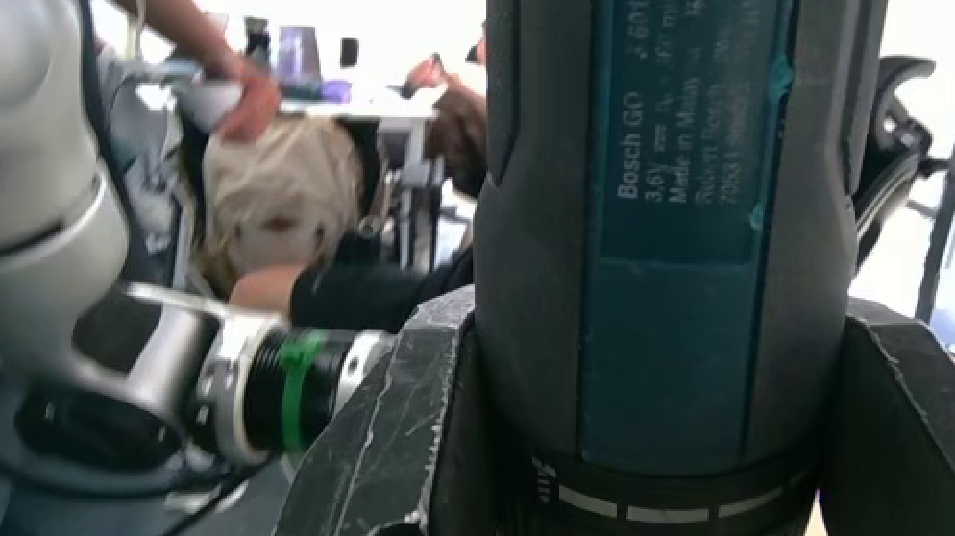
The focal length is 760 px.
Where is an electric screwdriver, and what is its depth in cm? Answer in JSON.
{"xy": [663, 227], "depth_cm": 6.3}
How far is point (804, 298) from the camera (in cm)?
6.9
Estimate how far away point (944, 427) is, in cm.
6.2
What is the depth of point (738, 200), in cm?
6.2
